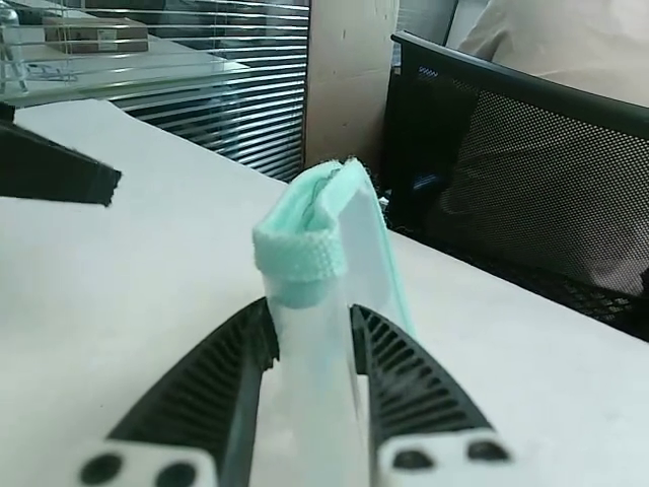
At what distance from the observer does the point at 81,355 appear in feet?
0.963

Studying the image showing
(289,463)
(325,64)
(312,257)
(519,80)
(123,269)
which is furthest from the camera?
(325,64)

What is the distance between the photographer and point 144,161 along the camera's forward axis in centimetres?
50.7

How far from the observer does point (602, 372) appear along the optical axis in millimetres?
354

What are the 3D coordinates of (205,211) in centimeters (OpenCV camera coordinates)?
(-11.0, -2.5, 44.5)

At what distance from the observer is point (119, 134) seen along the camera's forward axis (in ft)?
1.812

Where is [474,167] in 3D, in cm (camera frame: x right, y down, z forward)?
(22.1, -9.8, 65.6)

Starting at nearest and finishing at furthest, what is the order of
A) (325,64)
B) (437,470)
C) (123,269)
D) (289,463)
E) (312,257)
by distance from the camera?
(437,470), (312,257), (289,463), (123,269), (325,64)

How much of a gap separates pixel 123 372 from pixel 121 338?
0.029 meters

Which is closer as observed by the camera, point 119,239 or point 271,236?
point 271,236

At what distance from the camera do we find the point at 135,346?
306mm

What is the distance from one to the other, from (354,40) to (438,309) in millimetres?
835

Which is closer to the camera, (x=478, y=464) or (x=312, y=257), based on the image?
(x=478, y=464)

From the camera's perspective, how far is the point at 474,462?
0.077 metres

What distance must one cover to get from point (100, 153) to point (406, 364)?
493 millimetres

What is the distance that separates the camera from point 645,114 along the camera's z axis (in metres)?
0.522

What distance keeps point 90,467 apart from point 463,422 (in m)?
0.065

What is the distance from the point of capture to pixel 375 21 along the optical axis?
1.061m

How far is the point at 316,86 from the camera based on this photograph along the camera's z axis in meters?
1.034

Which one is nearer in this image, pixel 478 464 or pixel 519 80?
pixel 478 464

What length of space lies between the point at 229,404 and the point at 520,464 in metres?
0.054

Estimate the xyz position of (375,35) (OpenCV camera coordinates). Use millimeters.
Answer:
(133, -473, 1082)

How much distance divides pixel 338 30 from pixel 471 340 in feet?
2.724
